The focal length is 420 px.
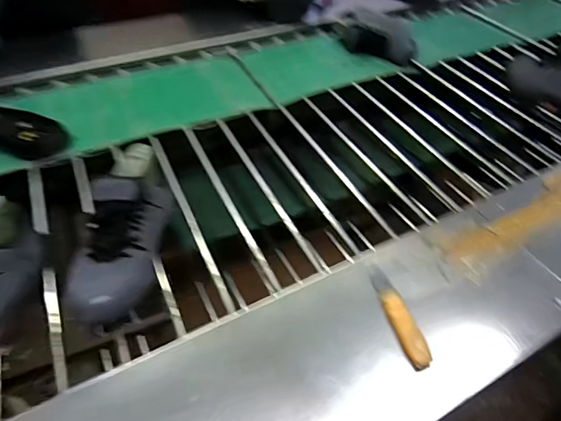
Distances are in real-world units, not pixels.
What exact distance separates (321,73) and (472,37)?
543 millimetres

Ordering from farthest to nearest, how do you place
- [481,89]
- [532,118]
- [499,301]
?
1. [481,89]
2. [532,118]
3. [499,301]

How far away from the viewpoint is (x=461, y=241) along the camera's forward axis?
596 millimetres

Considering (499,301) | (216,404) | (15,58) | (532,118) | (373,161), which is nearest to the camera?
(216,404)

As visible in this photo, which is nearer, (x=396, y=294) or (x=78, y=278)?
(x=396, y=294)

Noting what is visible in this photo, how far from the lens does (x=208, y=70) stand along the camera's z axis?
1.07 meters

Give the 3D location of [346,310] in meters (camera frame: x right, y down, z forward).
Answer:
(0.085, 0.127, 0.524)

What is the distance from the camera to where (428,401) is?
1.486 ft

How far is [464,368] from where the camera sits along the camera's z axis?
1.542 ft

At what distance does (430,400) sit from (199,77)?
0.88m

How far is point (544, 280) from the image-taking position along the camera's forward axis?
1.791 feet

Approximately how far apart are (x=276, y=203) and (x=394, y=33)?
0.67 m

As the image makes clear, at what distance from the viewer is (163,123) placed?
96.9 centimetres

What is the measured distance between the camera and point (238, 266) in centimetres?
100.3

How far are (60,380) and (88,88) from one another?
706 millimetres

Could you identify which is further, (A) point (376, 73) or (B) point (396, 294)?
(A) point (376, 73)

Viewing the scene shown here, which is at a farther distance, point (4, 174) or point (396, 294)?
point (4, 174)

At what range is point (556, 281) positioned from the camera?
0.54 m

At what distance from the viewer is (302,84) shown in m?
1.03

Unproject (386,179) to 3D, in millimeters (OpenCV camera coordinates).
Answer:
(204, -59, 776)

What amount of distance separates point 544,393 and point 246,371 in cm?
105.0

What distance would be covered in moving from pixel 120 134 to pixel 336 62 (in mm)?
549

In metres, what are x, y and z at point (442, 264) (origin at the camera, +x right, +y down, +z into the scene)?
(0.235, 0.078, 0.579)
